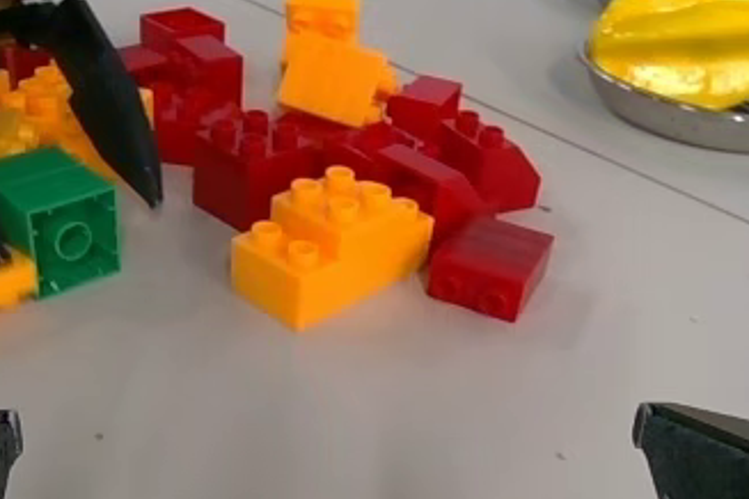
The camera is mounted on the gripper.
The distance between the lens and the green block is 26cm.
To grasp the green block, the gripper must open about 3cm.
